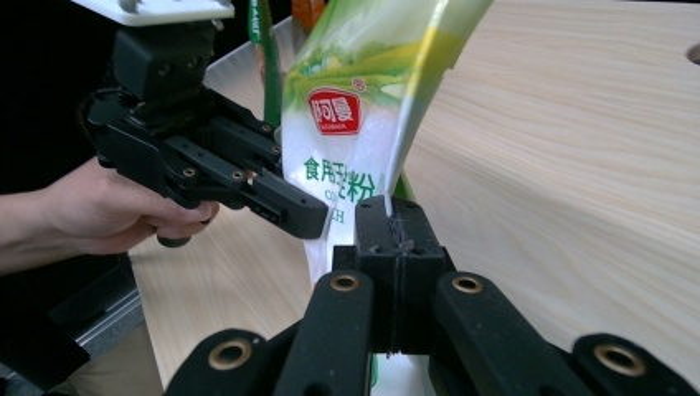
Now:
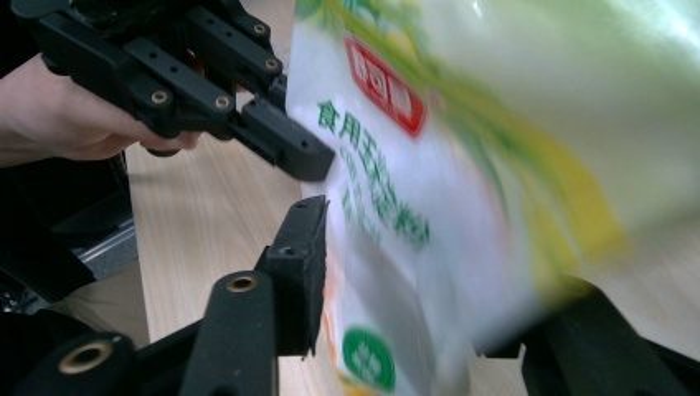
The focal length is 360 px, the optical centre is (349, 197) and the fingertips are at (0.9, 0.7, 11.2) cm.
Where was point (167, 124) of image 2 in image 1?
[192, 195]
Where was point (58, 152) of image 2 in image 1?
[83, 247]
